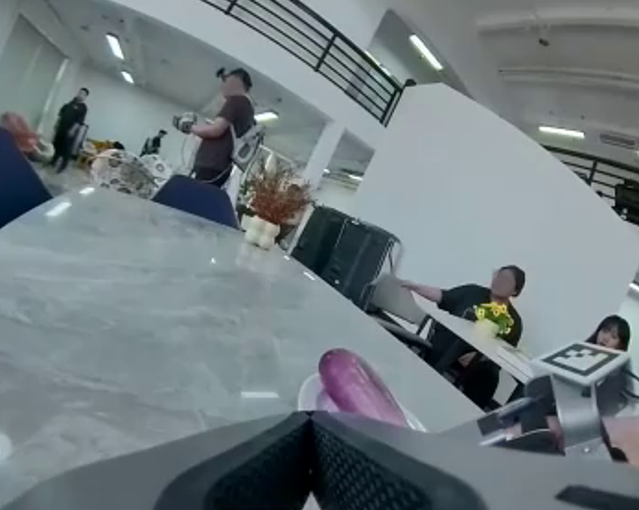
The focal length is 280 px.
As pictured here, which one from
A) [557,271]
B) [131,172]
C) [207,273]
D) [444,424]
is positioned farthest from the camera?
[557,271]

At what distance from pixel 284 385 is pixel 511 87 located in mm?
8754

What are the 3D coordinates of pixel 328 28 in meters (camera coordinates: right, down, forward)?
(0.180, -3.538, 3.748)

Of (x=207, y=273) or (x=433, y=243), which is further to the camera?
(x=433, y=243)

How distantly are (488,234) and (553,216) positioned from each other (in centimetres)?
70.1

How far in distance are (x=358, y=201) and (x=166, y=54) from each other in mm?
4009

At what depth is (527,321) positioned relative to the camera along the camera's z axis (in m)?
2.32

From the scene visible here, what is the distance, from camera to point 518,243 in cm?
258.5

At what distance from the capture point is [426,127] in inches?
154.44

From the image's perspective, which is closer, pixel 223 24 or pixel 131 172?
pixel 131 172

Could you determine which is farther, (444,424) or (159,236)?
(159,236)

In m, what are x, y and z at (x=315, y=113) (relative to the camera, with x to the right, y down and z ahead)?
(-0.043, -2.281, 4.262)

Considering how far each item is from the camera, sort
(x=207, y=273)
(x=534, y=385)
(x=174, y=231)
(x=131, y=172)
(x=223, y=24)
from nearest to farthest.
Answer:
(x=534, y=385) → (x=207, y=273) → (x=174, y=231) → (x=131, y=172) → (x=223, y=24)

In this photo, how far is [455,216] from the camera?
3205mm

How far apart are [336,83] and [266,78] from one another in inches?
45.07

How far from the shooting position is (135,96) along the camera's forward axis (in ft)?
18.83

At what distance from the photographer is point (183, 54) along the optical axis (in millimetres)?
3563

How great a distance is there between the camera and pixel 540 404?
16.7cm

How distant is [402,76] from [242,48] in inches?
162.96

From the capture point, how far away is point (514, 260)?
8.452ft

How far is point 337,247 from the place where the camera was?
3.65 metres

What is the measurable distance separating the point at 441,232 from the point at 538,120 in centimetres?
651.5

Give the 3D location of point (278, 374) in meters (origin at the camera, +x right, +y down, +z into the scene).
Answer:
(-0.042, 0.125, 0.272)
